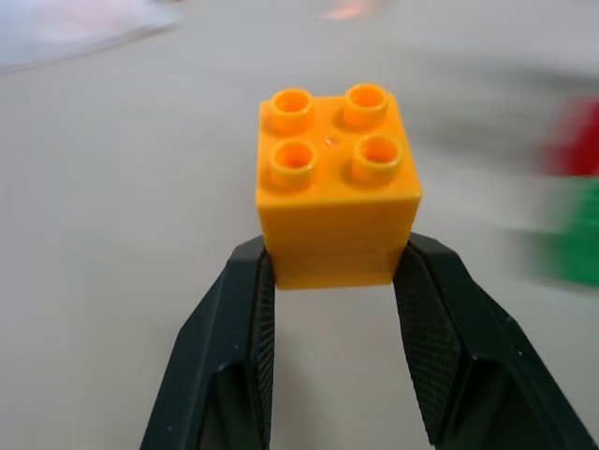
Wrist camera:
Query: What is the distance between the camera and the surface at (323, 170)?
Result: Roughly 77 millimeters from the viewpoint.
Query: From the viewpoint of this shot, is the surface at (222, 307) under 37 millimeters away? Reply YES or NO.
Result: NO
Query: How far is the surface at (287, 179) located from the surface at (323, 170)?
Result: About 9 millimeters, straight-line.
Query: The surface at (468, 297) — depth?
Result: I'd say 66 millimeters.
